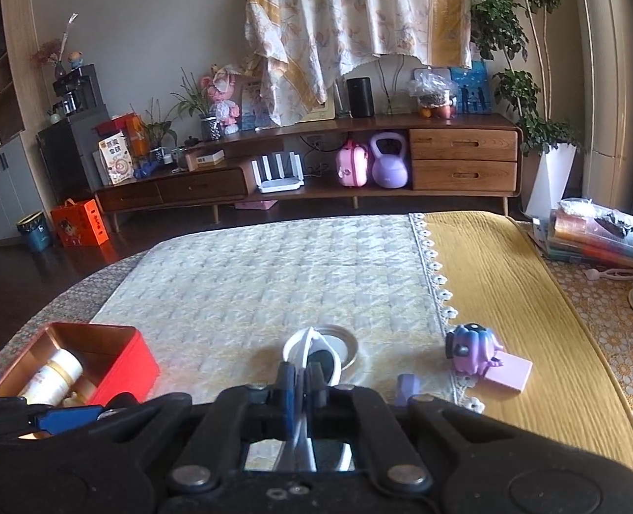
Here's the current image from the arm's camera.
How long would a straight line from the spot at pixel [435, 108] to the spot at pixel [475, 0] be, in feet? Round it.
2
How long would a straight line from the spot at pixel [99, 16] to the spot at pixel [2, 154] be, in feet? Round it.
5
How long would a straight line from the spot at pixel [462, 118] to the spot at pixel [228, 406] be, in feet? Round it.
6
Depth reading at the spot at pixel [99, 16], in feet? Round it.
6
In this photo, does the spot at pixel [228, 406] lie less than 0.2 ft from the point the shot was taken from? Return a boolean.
false
